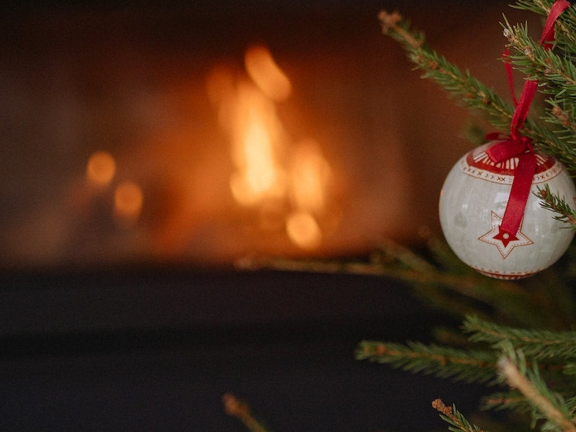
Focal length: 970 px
The physical width of the white bauble ornament located at (486, 209) comes out to 71 mm.
Taking its longest dimension, the hanging red ribbon located at (517, 139) measures about 127 mm.
From the look of it, the hanging red ribbon located at (517, 139) is 508 mm from the camera.
Seen from the camera, the fireplace located at (131, 118) lies at a depth of 1174 mm.
